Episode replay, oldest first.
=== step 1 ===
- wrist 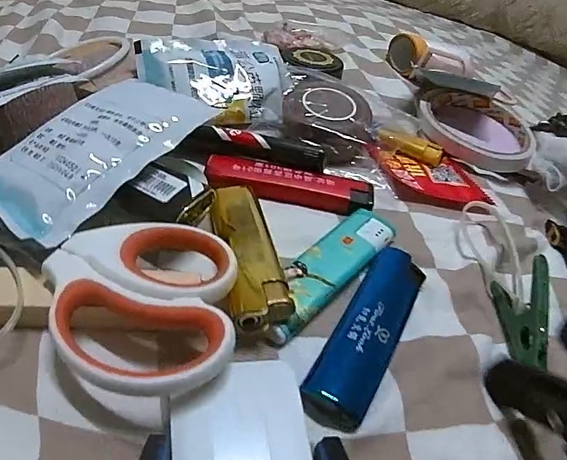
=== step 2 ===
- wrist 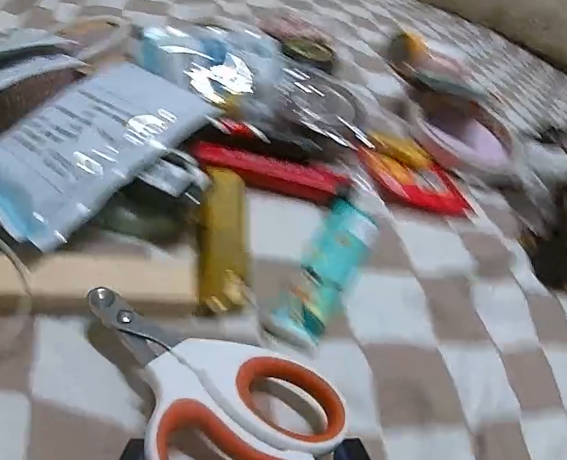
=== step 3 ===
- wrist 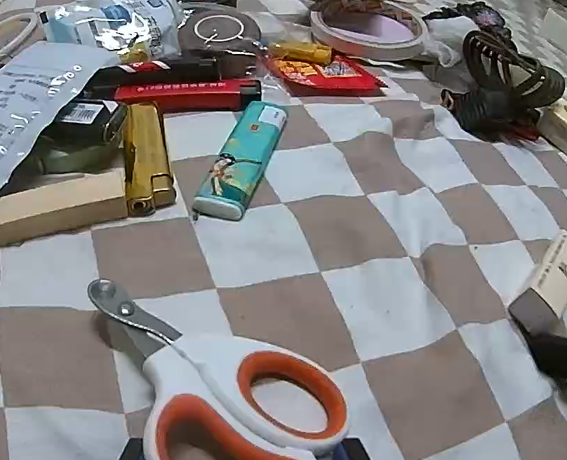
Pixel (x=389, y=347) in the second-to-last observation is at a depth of 164 millimeters.
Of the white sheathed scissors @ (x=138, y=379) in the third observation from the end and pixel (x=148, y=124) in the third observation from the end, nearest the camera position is the white sheathed scissors @ (x=138, y=379) in the third observation from the end.
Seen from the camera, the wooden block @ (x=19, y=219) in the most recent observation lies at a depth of 146 millimeters.
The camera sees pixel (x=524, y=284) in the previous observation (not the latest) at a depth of 223 millimeters.
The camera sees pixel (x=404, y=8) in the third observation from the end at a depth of 660 millimeters.
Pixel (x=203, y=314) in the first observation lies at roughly 122 millimeters from the camera.
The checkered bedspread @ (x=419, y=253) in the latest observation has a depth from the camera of 175 millimeters.
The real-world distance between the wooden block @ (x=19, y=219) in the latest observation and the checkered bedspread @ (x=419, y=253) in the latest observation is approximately 161 millimeters.
